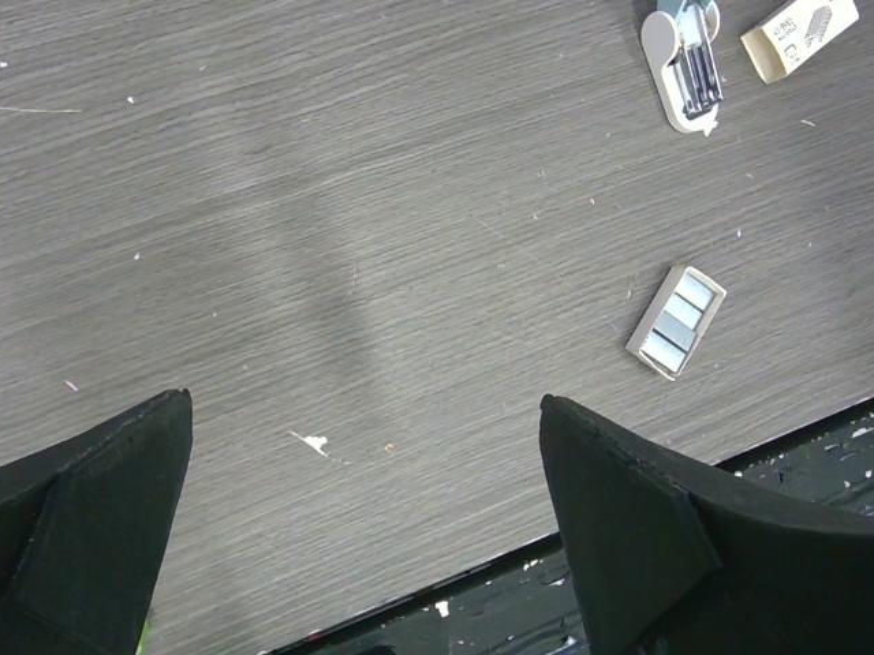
- how far in front of the tool tip is the stapler @ x=682, y=55, along the approach
1. 33.5 centimetres 2. 14.8 centimetres 3. 22.2 centimetres 4. 9.8 centimetres
- 3
- Relative to my gripper, is the stapler @ x=682, y=55 on the left or the right?
1. left 2. right
- 2
